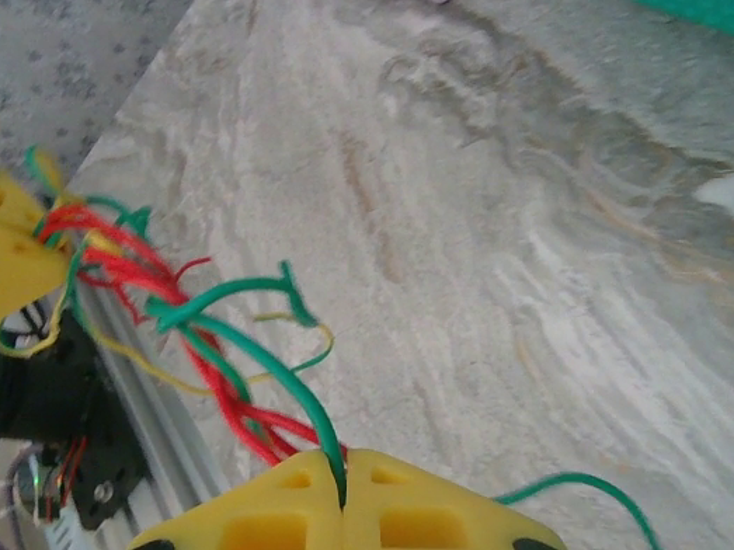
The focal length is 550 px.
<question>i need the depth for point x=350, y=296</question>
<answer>Approximately 0.335 metres.</answer>
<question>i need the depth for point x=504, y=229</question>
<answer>Approximately 0.295 metres.</answer>
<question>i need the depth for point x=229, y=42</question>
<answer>Approximately 0.495 metres.</answer>
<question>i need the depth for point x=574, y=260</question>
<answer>Approximately 0.271 metres.</answer>
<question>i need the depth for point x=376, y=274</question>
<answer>Approximately 0.329 metres.</answer>
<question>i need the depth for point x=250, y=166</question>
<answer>Approximately 0.424 metres.</answer>
